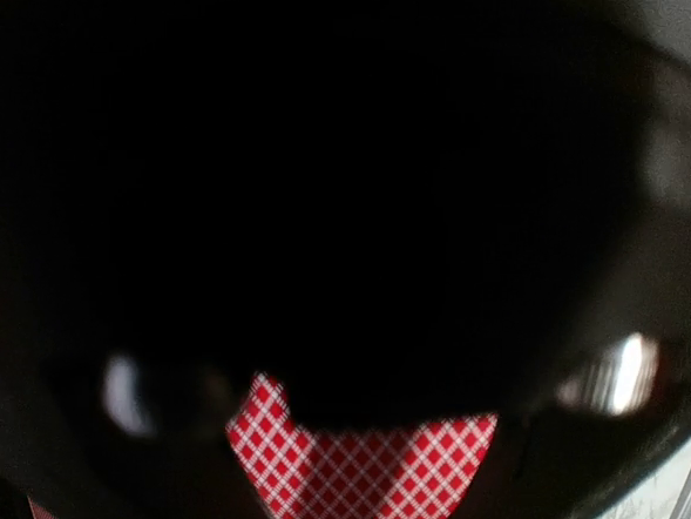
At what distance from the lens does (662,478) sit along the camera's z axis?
204mm

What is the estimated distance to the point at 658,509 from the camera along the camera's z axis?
20.3 centimetres

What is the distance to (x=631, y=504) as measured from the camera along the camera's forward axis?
208 millimetres

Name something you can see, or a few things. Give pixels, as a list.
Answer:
- red-checked card (364, 474)

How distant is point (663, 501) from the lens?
20.2 centimetres

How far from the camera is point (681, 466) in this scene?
7.94 inches

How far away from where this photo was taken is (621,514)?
0.21 metres
